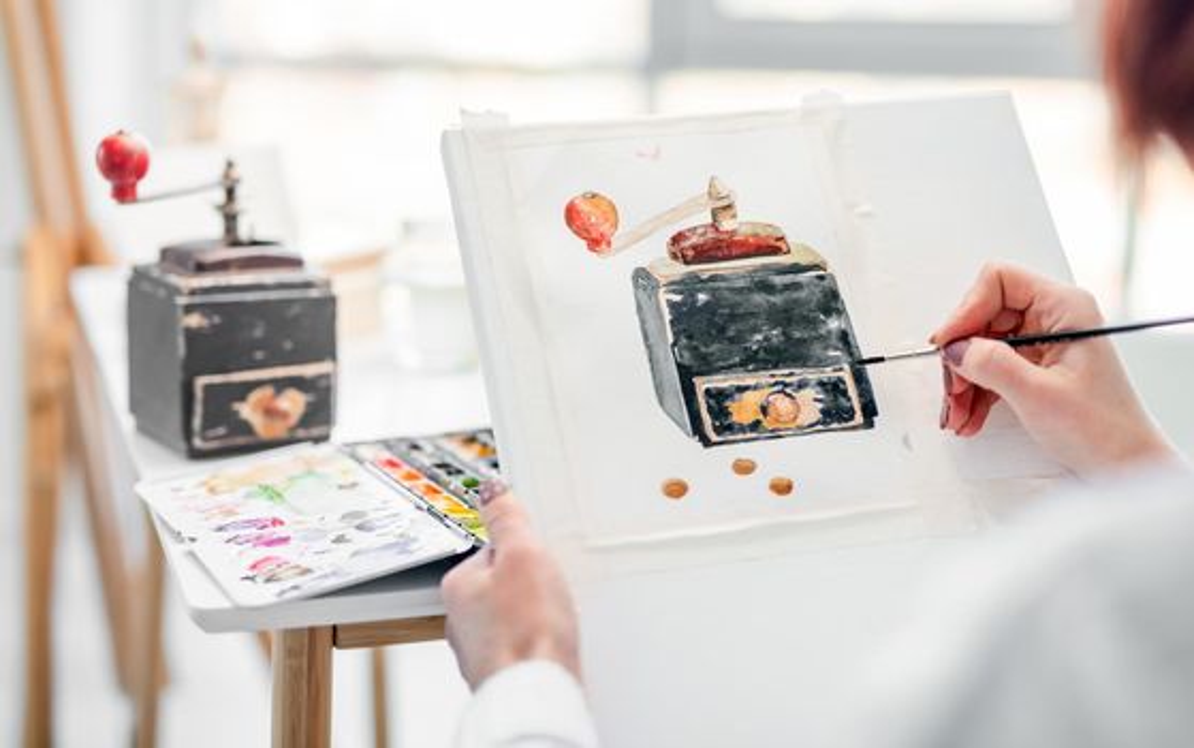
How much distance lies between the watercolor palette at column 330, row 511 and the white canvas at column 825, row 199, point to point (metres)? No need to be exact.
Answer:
0.4 meters
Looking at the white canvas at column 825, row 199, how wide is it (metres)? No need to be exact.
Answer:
0.4 meters
